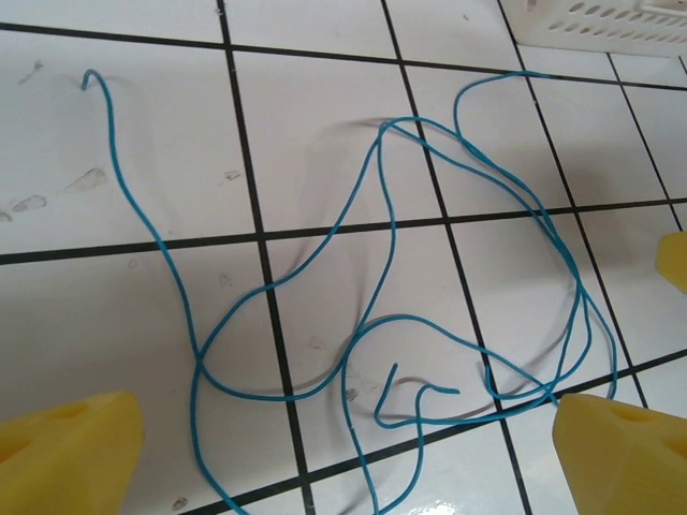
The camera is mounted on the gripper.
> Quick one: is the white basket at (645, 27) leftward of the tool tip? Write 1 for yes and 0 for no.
0
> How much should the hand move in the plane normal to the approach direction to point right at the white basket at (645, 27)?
You'd move 21.7 cm to the right and 8.8 cm up.
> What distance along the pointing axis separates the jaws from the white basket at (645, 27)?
28.1 cm more.
